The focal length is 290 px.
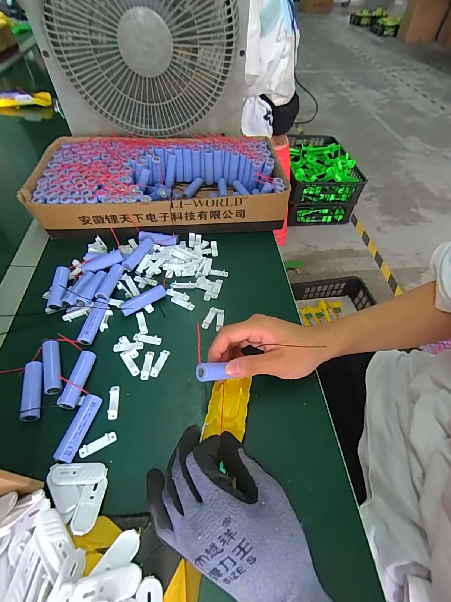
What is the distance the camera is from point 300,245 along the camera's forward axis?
159.2 cm

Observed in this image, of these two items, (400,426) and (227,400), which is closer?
(227,400)

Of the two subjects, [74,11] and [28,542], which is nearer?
[28,542]

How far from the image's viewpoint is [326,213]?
5.419 ft

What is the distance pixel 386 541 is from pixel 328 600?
6.95 inches

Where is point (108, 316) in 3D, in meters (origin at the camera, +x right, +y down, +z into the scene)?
(-0.162, 0.022, 0.401)

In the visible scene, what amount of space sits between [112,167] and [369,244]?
1.473 meters

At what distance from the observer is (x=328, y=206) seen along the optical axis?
160.5 centimetres

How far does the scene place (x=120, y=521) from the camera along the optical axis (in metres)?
0.253

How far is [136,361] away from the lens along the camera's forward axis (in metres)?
0.361

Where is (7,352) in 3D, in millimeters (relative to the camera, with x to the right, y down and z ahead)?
(-273, 65, 362)

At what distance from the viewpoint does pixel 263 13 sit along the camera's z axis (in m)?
0.847

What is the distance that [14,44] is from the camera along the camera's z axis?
1062 millimetres

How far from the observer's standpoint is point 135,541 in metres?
0.241

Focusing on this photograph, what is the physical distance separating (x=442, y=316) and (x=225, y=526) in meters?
0.347

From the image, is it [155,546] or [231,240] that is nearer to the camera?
[155,546]

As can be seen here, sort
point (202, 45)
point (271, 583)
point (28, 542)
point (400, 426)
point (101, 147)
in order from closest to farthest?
point (271, 583)
point (28, 542)
point (400, 426)
point (202, 45)
point (101, 147)

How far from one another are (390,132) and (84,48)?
2.597m

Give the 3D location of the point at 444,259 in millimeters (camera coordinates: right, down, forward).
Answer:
(276, -52, 364)

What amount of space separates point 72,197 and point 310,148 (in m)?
1.710

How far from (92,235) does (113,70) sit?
27.4 centimetres

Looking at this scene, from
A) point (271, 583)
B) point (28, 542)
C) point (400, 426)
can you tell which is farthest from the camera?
point (400, 426)

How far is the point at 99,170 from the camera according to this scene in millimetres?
491
